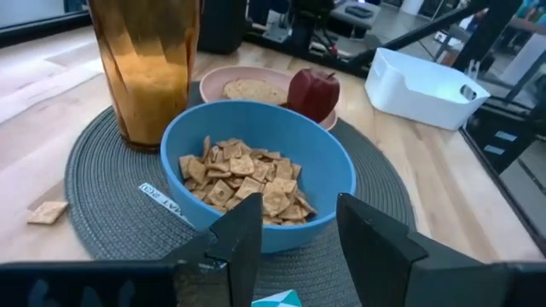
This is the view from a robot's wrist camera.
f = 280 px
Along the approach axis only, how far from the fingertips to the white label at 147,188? about 12.6 centimeters
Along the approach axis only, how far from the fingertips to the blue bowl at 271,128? about 17.7 centimeters
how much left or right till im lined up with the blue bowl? 1.5 centimeters to the left
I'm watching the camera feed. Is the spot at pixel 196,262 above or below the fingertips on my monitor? below
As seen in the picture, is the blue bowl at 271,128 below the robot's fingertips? no
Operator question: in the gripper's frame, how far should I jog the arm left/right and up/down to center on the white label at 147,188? 12.6 centimeters to the left, 5.6 centimeters down
